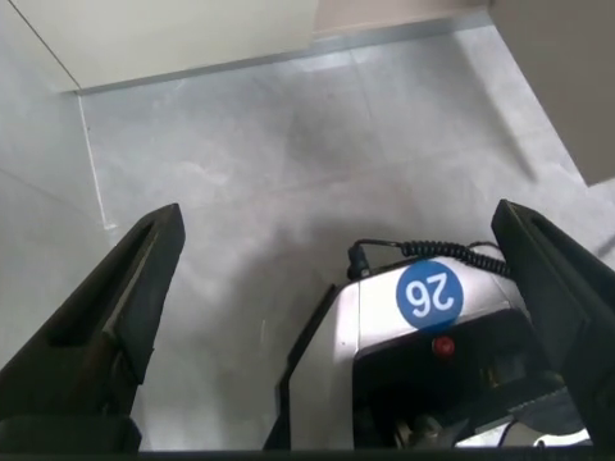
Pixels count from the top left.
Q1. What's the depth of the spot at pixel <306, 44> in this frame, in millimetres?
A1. 706 millimetres

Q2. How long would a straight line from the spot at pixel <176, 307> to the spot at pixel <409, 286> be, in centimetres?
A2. 41.9 centimetres

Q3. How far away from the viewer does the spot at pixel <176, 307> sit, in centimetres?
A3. 74.9 centimetres

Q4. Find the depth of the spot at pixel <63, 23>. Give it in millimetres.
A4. 509 millimetres

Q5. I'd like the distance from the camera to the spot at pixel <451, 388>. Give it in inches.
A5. 21.5 inches

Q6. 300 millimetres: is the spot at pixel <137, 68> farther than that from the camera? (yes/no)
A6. yes

